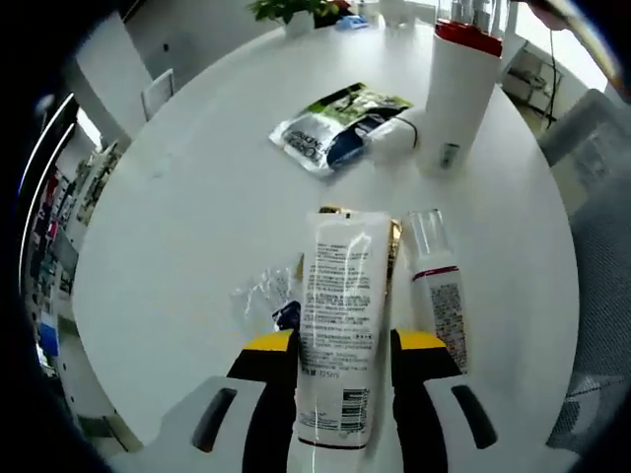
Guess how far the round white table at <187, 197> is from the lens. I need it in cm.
about 20.1 centimeters
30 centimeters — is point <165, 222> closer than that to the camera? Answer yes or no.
yes
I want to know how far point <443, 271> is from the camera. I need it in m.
about 0.104 meters
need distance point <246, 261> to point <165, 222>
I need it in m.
about 0.152 meters
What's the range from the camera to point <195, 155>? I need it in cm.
about 23.6 centimeters
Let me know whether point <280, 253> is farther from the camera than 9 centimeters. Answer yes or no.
yes
